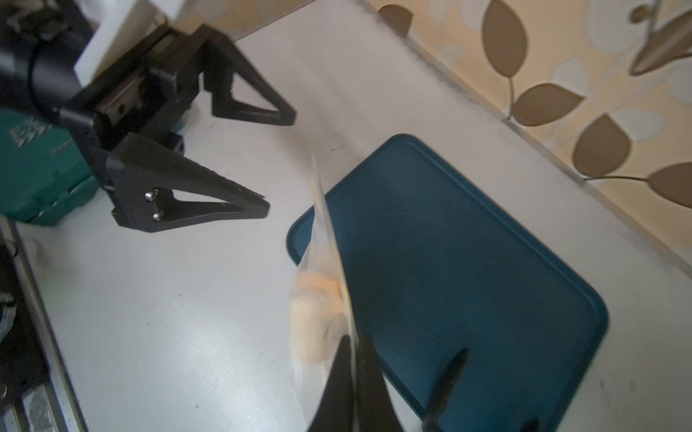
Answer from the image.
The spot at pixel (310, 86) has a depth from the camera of 18.0 inches.
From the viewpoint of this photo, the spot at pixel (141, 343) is 11.9 inches away.
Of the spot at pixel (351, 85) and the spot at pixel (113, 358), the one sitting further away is the spot at pixel (351, 85).
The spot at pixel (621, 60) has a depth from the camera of 11.9 inches.
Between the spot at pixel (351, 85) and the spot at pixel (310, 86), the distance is 3.1 inches.
